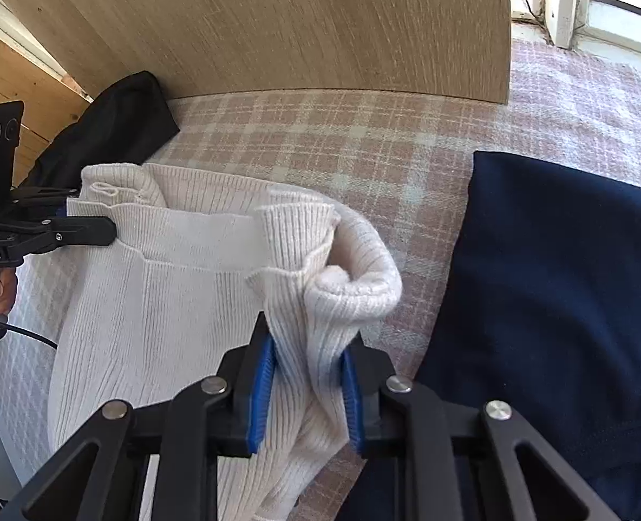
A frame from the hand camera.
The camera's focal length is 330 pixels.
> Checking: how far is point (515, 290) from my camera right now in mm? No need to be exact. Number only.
135
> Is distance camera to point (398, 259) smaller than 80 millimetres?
no
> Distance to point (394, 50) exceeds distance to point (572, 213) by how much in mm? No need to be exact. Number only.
53
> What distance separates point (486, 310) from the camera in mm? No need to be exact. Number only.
139
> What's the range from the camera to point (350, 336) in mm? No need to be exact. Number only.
92
